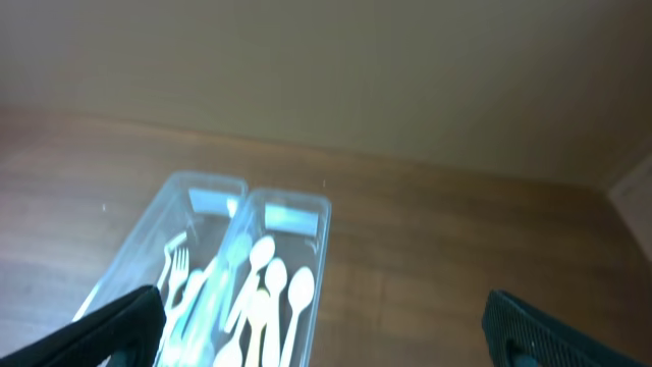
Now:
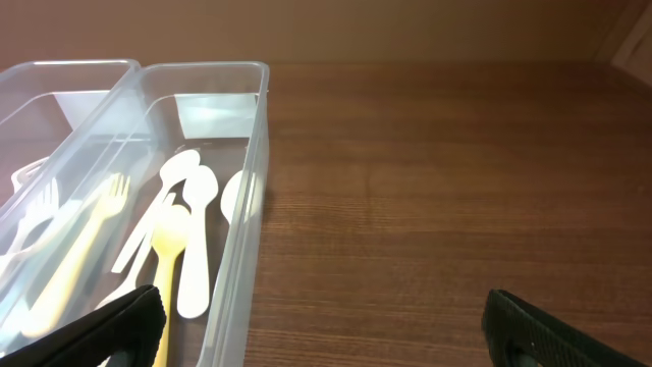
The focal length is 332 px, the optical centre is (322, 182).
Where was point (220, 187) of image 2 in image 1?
[288, 278]
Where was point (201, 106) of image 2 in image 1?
[281, 215]
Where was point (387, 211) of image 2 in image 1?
[393, 316]
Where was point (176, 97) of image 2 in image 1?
[266, 205]
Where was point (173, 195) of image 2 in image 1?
[258, 278]
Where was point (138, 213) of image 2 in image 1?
[236, 288]
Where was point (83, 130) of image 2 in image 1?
[220, 249]
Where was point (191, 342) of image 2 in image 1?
out of view
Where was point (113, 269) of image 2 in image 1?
[225, 329]
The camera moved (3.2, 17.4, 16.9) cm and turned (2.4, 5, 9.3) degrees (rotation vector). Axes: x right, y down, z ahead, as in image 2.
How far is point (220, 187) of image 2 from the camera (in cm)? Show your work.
Same point in image 1: (288, 278)
Lens distortion: small
Corrected for the turn = (288, 278) rotated by (-2.4, -5, -9.3) degrees = (275, 301)
Shift in y = 301 - 187 = 114 px
Pixels from centre = 301 - 182 = 119 px
Depth = (focal length × move down - pixels from centre × move ahead) / shift = (332 × 17.4 - 119 × 16.9) / 114 = (5776.8 - 2011.1) / 114 = 3765.7 / 114 = 33.0 cm
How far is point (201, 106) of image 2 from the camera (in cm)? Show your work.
Same point in image 1: (281, 215)
Lens distortion: small
Corrected for the turn = (281, 215) rotated by (-2.4, -5, -9.3) degrees = (258, 238)
Shift in y = 238 - 106 = 132 px
Pixels from centre = 238 - 182 = 56 px
Depth = (focal length × move down - pixels from centre × move ahead) / shift = (332 × 17.4 - 56 × 16.9) / 132 = (5776.8 - 946.4) / 132 = 4830.4 / 132 = 36.6 cm
